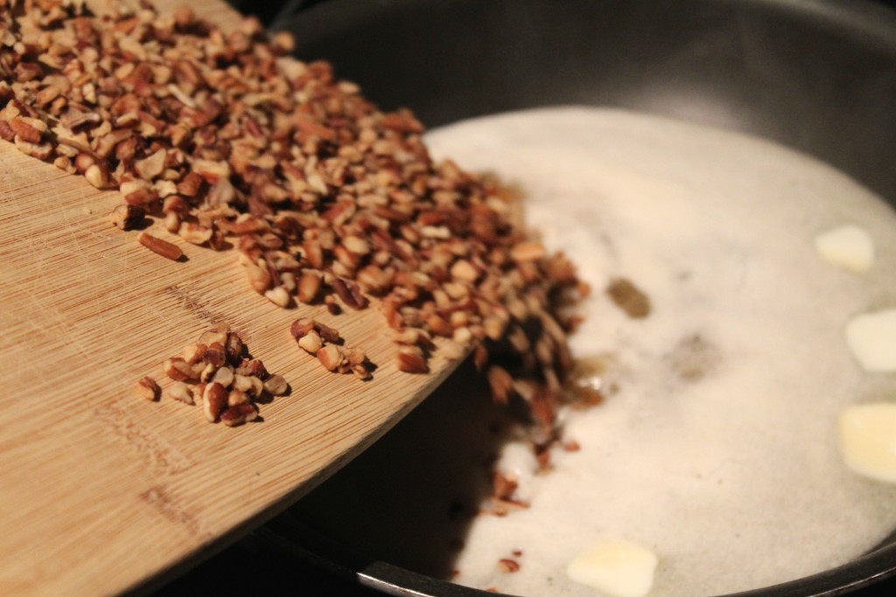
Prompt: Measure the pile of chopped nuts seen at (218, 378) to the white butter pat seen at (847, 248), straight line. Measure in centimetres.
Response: Around 23.9 centimetres

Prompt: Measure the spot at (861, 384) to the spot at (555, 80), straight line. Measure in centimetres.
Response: Around 19.0 centimetres

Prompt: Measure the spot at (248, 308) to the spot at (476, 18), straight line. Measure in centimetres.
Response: Around 20.4 centimetres

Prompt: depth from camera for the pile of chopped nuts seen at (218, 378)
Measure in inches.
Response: Around 12.9 inches

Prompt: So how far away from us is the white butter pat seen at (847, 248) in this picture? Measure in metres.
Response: Around 0.449 metres

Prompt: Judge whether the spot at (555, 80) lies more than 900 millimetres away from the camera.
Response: Nope

